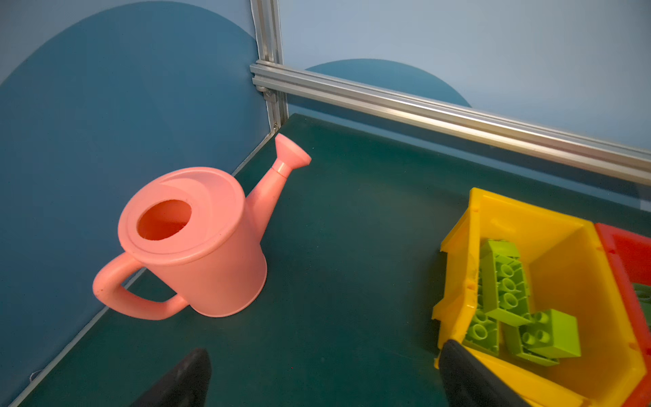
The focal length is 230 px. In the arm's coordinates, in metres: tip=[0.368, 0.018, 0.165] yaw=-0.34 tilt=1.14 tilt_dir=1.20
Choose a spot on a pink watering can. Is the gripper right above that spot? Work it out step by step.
Pink watering can: pixel (197, 243)
Going straight down, the gripper lands at: (312, 374)
Error right in the image ≈ -0.087 m
Error up in the image ≈ 0.065 m
Image right, in the arm's axes = (cos(yaw), sin(yaw)) = (cos(-0.34), sin(-0.34)) = (0.943, -0.333)
Image up, in the arm's axes = (-sin(yaw), cos(yaw)) = (0.333, 0.943)
Move = error right × image right + error up × image up = -0.087 × (0.943, -0.333) + 0.065 × (0.333, 0.943) = (-0.060, 0.090) m
New position = tip + move = (0.368, 0.018) + (-0.060, 0.090) = (0.308, 0.108) m
Distance to move = √((-0.060)² + 0.090²) = 0.108 m
Lined up (within 0.02 m)? 0.108 ≥ 0.02, so no
